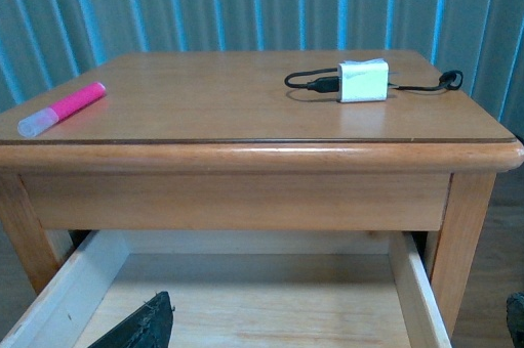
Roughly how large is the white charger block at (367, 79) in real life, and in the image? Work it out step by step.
Physical size ≈ 4.5 cm
Edge pixels: (341, 81), (387, 79)
Apparent size = sqrt((387 - 341)^2 + (81 - 79)^2) = 46 px
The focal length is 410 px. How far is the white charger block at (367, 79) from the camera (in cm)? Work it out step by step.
Depth = focal length * physical size / apparent size = 410 * 4.5 / 46 = 40.1 cm
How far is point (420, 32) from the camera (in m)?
1.287
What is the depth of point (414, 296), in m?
0.381
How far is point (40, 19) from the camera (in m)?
1.287
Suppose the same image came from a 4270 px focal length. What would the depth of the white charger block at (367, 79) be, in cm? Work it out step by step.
Depth = focal length * physical size / apparent size = 4270 * 4.5 / 46 = 417.7 cm
